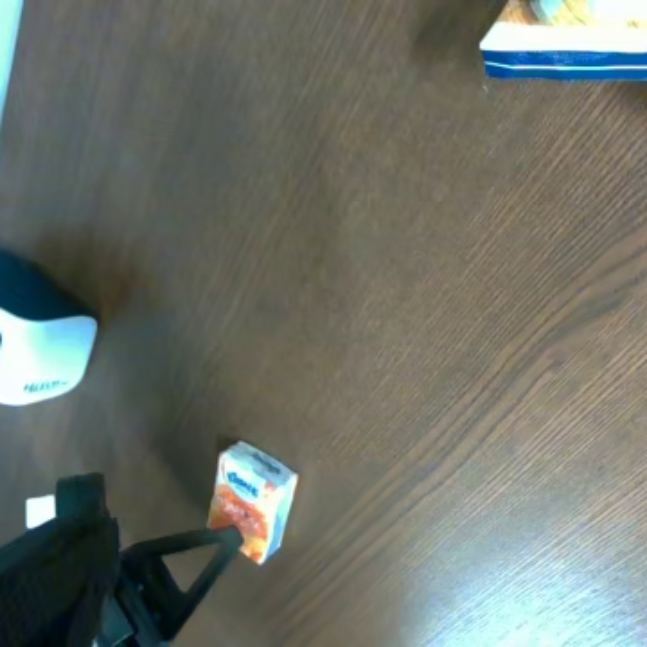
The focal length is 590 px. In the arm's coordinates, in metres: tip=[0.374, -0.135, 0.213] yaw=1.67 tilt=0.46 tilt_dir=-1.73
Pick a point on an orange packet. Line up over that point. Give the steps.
Orange packet: pixel (257, 482)
Where the gripper would land: (590, 266)
Offset right in the image ~ -0.205 m
Offset up in the image ~ -0.172 m
Image right, in the arm's axes = (cos(yaw), sin(yaw)) = (cos(1.67), sin(1.67)) = (-0.099, 0.995)
Image up, in the arm's axes = (-sin(yaw), cos(yaw)) = (-0.995, -0.099)
Move = offset right * image right + offset up * image up = -0.205 * (-0.099, 0.995) + (-0.172) * (-0.995, -0.099) = (0.191, -0.187) m
New position = tip + move = (0.374, -0.135) + (0.191, -0.187) = (0.565, -0.322) m
Distance to move = sqrt(0.191**2 + (-0.187)**2) = 0.267 m
Lined up to begin with (within 0.02 m)? 0.267 >= 0.02, so no
